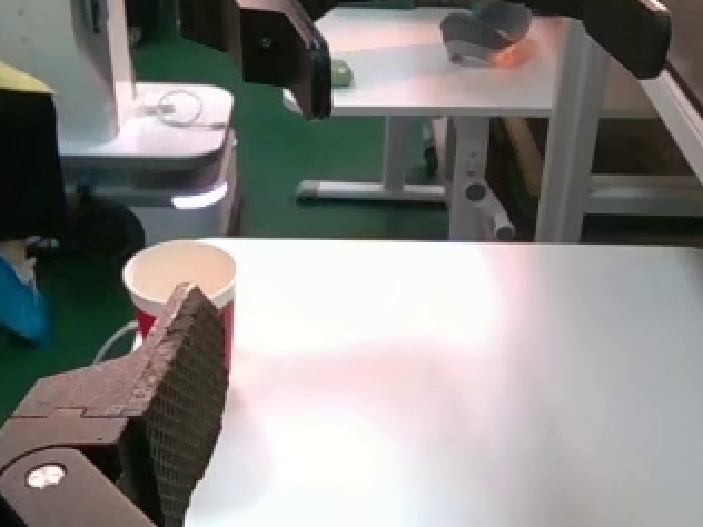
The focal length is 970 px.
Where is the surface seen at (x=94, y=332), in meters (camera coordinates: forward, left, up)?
(2.213, 0.554, -0.151)

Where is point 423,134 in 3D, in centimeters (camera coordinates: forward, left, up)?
(280.7, -21.7, 37.4)

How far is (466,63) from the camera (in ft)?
5.581

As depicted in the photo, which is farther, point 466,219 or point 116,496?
point 466,219

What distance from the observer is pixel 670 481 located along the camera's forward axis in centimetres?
72.0

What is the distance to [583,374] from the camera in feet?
2.714

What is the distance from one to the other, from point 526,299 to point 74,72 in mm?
1686

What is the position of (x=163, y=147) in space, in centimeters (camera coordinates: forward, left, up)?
(241.9, 44.5, 28.1)

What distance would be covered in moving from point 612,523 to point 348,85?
107.5cm

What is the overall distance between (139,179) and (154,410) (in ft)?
7.827

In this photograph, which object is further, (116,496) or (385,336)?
(385,336)

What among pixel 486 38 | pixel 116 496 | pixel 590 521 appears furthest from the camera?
pixel 486 38

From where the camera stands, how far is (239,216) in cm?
272.7

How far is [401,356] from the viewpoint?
85.8 centimetres

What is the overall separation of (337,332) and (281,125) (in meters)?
2.384

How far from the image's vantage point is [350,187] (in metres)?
2.798

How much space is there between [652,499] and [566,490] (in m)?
0.065

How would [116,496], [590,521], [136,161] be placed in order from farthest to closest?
[136,161], [590,521], [116,496]

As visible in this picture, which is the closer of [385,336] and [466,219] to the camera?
[385,336]

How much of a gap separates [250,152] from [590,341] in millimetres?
2319

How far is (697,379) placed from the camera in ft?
2.665

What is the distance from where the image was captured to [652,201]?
1375 millimetres

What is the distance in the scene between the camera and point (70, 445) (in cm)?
11.0
